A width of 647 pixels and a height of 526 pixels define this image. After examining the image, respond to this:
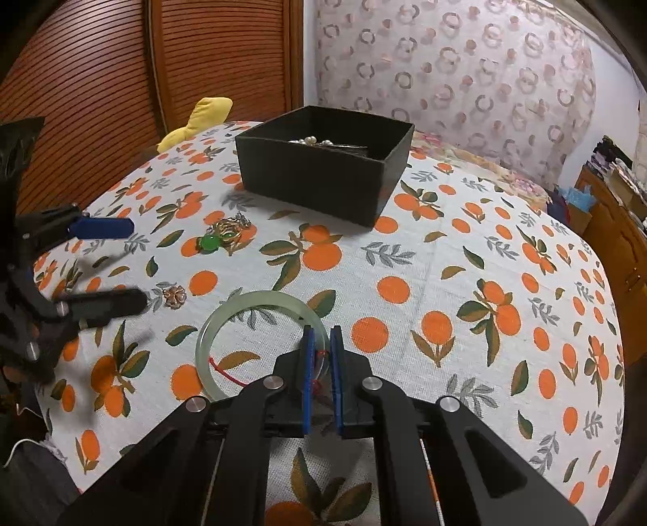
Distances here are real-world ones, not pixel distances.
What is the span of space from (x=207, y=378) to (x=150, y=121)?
90.8 centimetres

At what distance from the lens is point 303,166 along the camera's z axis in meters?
0.172

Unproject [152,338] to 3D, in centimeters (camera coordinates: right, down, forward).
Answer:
(-10.6, 4.1, 12.5)

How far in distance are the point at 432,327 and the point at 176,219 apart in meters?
0.224

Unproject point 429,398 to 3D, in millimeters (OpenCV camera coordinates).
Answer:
(55, 64, 108)

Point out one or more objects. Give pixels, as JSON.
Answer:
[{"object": "pale green jade bangle", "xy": [224, 316]}]

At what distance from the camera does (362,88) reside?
5.318 ft

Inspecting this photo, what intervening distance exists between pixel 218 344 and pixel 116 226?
13.5 cm

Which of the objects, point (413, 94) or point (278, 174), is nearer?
point (278, 174)

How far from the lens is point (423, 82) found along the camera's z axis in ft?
4.453

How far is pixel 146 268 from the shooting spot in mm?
160

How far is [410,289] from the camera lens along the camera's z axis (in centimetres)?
15.1

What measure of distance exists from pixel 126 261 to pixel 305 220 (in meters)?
0.159

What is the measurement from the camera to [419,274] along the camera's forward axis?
0.159 meters

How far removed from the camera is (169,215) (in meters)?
0.202

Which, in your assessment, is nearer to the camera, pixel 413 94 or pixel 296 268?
pixel 296 268

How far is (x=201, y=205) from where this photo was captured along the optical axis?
210 mm
